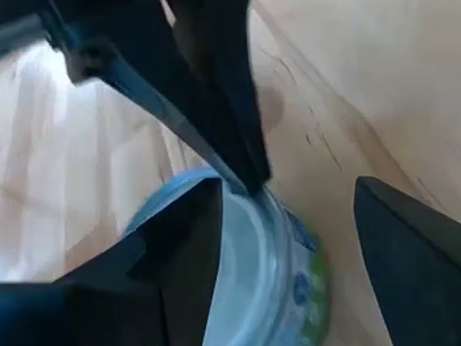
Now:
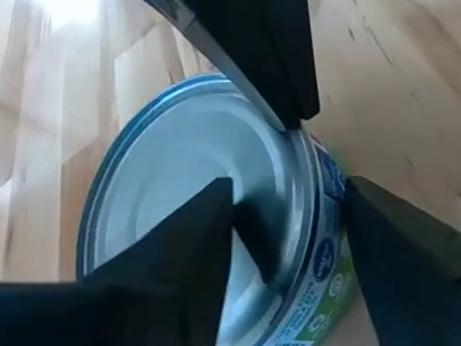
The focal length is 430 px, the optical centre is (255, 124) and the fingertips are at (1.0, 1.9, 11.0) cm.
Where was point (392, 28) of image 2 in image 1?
[339, 133]
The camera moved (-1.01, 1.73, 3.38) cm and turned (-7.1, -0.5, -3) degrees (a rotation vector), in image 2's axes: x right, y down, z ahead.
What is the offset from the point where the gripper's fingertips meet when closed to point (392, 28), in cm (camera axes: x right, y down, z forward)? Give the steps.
In image 1: (339, 133)
Lens distortion: small
Corrected for the turn = (339, 133) rotated by (7.1, 0.5, 3) degrees = (344, 84)
Shift in y = 84 − 28 = 56 px
Pixels from centre = 84 − 124 = -40 px
Depth = (focal length × move down − pixels from centre × move ahead) ÷ shift = (430 × 1.73 − (-40) × 3.38) ÷ 56 = (743.9 − (-135.2)) ÷ 56 = 879.1 ÷ 56 = 15.7 cm
Right of the camera = (x − centre x) × depth ÷ focal length = (392 − 255) × 15.7 ÷ 430 = 5.0 cm
Down from the camera = (y − centre y) × depth ÷ focal length = (28 − 124) × 15.7 ÷ 430 = -3.5 cm
From the fingertips = (right, down, depth) − fingertips = (5.0, -3.5, 15.7) − (1.0, 1.9, 11.0) = (4.0, -5.4, 4.7) cm
Would closing now pinch that exact spot? no
